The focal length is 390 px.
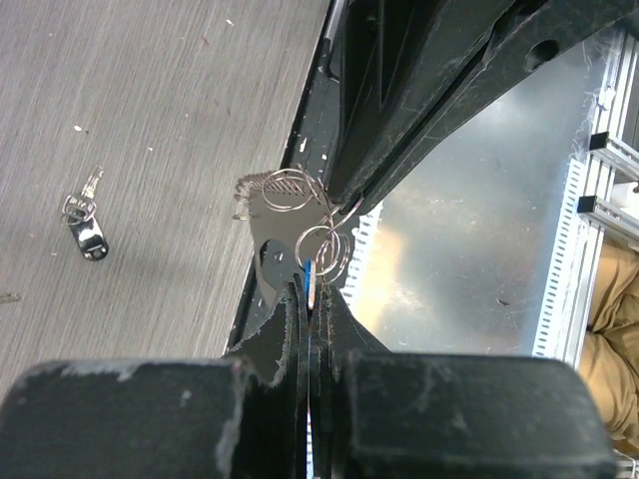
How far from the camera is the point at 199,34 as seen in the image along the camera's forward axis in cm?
39.1

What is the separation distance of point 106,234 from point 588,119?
748 millimetres

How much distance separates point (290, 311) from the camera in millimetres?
106

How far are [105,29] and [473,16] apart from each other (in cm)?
37.0

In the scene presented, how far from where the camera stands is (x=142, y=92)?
0.37 metres

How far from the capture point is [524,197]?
1.957 ft

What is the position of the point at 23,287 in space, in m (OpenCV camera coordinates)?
(-0.255, 0.040, 0.333)

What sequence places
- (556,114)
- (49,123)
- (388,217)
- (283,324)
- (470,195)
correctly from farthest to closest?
(556,114)
(470,195)
(388,217)
(49,123)
(283,324)

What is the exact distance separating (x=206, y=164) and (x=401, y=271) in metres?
0.27

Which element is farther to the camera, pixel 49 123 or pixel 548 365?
pixel 49 123

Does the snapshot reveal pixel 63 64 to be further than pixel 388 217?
No

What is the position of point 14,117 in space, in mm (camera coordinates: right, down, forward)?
(-259, -105, 328)

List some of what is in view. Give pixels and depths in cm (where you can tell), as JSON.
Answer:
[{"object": "blue-headed key", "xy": [310, 271]}, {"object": "black-headed key", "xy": [85, 226], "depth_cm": 34.9}]

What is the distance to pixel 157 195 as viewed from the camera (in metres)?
0.38

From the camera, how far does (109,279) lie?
36.1 centimetres

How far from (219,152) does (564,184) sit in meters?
0.56

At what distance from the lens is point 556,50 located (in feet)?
0.38

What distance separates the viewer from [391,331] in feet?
1.62
